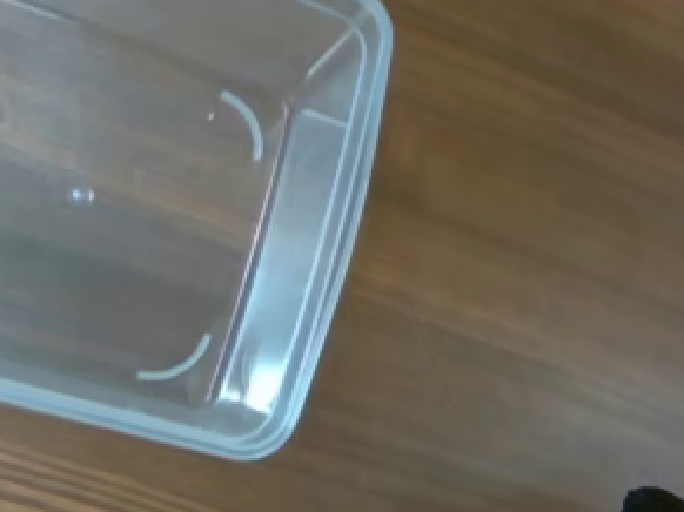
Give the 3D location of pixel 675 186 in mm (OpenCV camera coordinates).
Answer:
(190, -40, 460)

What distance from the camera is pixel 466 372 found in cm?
39.7

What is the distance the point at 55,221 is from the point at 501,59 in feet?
0.837

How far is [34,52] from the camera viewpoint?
344 mm

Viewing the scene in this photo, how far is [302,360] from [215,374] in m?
0.043

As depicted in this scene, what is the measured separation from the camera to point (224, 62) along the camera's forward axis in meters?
0.376

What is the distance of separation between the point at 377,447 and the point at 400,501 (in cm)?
2.8

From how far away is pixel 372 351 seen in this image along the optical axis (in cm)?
38.1

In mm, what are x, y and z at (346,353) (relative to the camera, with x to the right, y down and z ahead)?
(1, 48, 376)

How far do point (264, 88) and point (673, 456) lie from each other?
29.6cm

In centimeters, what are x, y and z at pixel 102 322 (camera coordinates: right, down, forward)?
(-10.9, 3.0, 33.7)

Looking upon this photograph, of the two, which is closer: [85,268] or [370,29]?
[85,268]

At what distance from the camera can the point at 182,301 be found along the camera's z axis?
35.1 cm

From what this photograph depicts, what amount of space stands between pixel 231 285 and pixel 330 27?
0.146 metres

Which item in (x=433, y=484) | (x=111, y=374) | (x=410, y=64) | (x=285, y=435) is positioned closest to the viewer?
(x=111, y=374)

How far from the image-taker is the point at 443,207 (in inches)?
15.99

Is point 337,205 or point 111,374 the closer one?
point 111,374

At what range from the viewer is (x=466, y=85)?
0.422 meters

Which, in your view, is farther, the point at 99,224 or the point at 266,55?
the point at 266,55

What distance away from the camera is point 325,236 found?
38.1 cm

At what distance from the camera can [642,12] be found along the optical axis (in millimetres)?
471

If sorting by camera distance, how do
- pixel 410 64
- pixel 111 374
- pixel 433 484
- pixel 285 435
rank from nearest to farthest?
pixel 111 374, pixel 285 435, pixel 433 484, pixel 410 64

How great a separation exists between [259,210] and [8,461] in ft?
0.531
